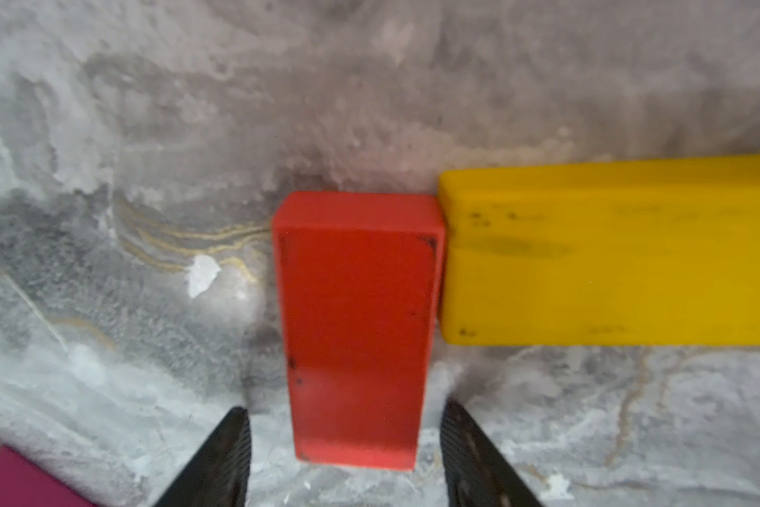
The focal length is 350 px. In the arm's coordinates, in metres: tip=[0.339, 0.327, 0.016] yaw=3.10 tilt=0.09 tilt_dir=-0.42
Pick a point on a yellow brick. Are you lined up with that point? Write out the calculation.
Yellow brick: pixel (623, 257)
Where the gripper would land: (352, 418)
Error right in the picture ~ 0.044 m
Error up in the picture ~ 0.060 m
Picture right, in the arm's axes = (cos(yaw), sin(yaw)) = (cos(3.10), sin(3.10)) = (-0.999, 0.042)
Picture up, in the arm's axes = (-sin(yaw), cos(yaw)) = (-0.042, -0.999)
Move = error right * picture right + error up * picture up = 0.044 * (-0.999, 0.042) + 0.060 * (-0.042, -0.999) = (-0.046, -0.058) m
New position = tip + move = (0.339, 0.327) + (-0.046, -0.058) = (0.293, 0.269) m
Distance to move = sqrt((-0.046)**2 + (-0.058)**2) = 0.074 m
Lined up (within 0.02 m)? 0.074 >= 0.02, so no
